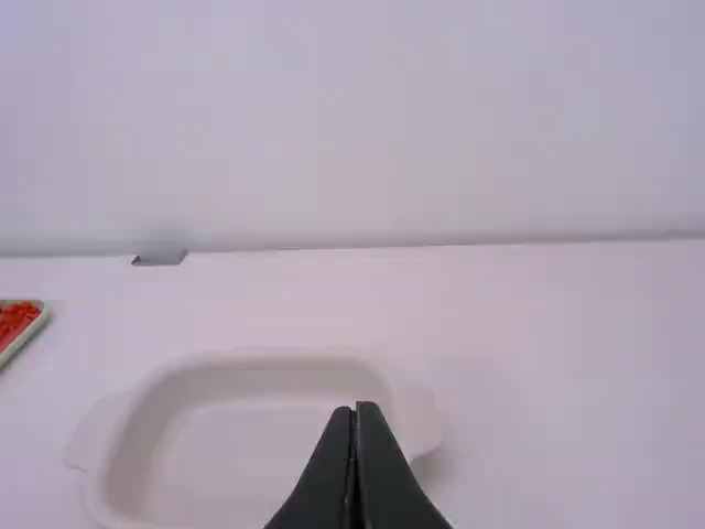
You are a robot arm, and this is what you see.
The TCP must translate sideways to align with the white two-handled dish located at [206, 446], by 10.9 centimetres to the left.
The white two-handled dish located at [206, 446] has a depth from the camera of 31.3 centimetres.
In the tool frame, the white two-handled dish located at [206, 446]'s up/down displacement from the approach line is 18.0 centimetres down.
